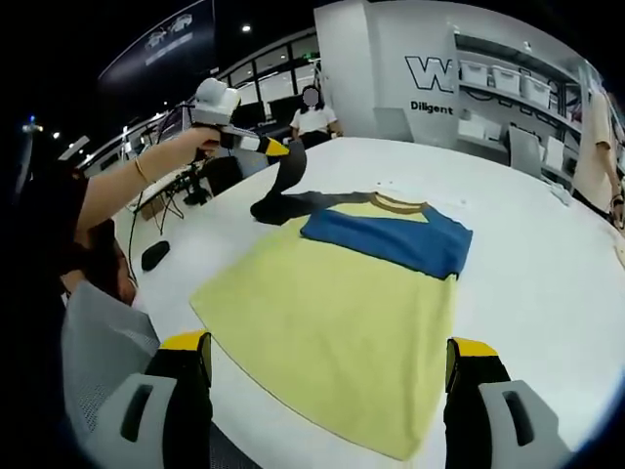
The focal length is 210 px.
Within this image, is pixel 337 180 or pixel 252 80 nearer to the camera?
pixel 337 180

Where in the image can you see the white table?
(527, 283)

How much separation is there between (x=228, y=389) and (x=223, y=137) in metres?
0.349

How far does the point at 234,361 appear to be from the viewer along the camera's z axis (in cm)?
20.7

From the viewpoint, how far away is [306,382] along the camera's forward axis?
0.183m

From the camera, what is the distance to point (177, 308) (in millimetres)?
276

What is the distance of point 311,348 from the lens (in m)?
0.215

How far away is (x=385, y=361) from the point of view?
0.625 feet

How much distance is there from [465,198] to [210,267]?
1.987ft

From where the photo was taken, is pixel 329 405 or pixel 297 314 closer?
pixel 329 405

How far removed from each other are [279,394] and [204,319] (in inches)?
6.35

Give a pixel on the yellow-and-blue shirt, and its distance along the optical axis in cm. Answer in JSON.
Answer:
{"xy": [343, 303], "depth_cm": 25.9}

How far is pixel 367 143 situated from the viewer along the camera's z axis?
36.74 inches

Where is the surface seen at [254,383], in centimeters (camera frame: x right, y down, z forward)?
(-7.8, 15.6, 18.5)

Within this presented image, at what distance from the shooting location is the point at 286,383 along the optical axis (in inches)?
7.22

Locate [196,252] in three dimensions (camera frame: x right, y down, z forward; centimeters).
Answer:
(-27.8, 1.7, 39.1)

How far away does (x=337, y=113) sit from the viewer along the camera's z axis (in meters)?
2.247

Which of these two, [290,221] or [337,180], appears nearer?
[290,221]

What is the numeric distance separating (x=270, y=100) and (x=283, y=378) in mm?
4510
